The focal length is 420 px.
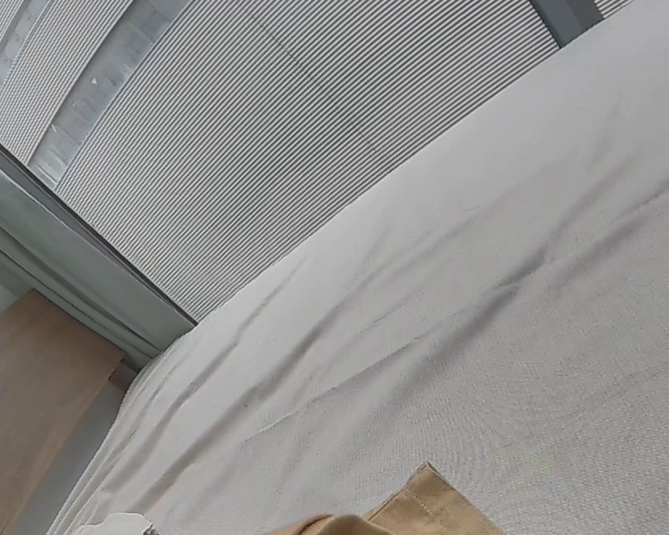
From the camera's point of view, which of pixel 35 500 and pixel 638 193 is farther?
pixel 35 500

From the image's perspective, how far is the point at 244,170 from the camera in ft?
3.62

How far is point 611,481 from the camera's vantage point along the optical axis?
172mm

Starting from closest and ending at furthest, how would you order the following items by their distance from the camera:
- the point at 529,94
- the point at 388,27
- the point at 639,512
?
the point at 639,512, the point at 529,94, the point at 388,27

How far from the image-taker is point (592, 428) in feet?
0.67

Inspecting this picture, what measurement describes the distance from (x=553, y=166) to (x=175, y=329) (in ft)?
3.63

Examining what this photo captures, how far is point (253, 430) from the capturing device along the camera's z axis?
1.489 feet

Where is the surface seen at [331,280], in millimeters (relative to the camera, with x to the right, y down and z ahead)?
(-5, 20, 673)

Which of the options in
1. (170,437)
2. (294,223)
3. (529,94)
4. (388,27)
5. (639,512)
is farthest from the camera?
(294,223)

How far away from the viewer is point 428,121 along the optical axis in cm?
102.7

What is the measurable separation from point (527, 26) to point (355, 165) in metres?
0.55

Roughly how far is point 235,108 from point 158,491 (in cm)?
91.1

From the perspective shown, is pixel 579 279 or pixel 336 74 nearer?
pixel 579 279

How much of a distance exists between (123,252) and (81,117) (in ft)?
1.38

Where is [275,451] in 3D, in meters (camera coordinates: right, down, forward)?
(-0.058, 0.184, 0.391)

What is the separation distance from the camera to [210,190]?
1128 mm

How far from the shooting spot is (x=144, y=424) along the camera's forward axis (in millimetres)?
786

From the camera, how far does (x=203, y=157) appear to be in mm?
1099

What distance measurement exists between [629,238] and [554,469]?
0.639 ft

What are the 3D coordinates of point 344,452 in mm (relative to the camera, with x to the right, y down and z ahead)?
(11, 151, 323)

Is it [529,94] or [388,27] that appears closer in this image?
[529,94]

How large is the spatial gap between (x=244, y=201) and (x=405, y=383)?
0.89 metres

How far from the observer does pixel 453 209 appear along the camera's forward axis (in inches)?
22.00
